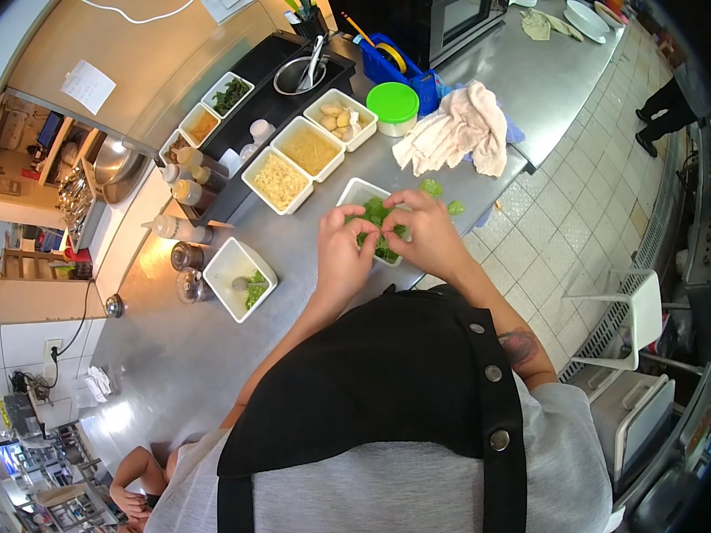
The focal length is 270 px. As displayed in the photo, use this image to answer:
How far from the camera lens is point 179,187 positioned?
436 mm

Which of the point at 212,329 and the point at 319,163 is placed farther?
the point at 212,329

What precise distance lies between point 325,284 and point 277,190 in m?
0.29

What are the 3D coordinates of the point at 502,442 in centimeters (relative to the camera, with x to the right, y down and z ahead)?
(9.9, 11.1, 13.1)

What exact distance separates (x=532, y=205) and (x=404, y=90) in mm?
1200

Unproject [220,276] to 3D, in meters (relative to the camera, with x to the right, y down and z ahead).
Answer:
(-0.291, 0.019, 0.539)

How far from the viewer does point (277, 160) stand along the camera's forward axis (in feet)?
1.70

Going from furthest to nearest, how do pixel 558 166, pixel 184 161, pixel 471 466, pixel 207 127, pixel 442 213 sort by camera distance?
pixel 558 166 > pixel 207 127 > pixel 184 161 > pixel 442 213 > pixel 471 466

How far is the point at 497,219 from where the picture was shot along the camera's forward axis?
128.4cm

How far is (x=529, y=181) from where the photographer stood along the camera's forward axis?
1.28 metres

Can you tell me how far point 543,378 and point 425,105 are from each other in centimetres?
53.7

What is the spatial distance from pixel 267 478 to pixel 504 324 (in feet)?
1.03

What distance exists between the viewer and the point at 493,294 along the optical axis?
320 millimetres

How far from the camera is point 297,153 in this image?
51.9cm

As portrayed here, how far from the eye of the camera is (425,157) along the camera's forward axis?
1.629ft

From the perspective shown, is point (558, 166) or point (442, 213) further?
point (558, 166)

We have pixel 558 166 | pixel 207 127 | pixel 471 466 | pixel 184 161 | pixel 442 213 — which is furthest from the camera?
pixel 558 166

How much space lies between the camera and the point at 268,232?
1.807 ft

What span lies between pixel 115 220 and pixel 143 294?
0.35m

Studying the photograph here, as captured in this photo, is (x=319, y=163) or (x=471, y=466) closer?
(x=471, y=466)

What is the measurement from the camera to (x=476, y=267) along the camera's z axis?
32.3cm

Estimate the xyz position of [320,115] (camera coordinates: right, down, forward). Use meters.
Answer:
(-0.067, -0.322, 0.514)

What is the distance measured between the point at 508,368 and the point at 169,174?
2.083 feet
